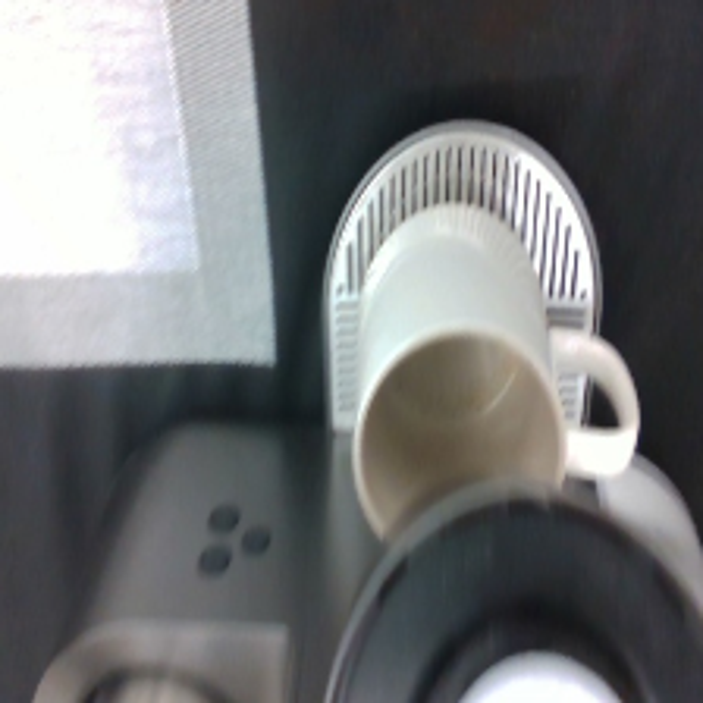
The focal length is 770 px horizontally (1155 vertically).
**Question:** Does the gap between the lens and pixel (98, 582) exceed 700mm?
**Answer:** nope

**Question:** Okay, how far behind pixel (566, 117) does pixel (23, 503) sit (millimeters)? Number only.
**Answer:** 112

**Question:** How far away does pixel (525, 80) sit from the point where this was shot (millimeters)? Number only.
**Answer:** 397

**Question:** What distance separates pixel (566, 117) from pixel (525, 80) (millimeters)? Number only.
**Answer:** 26

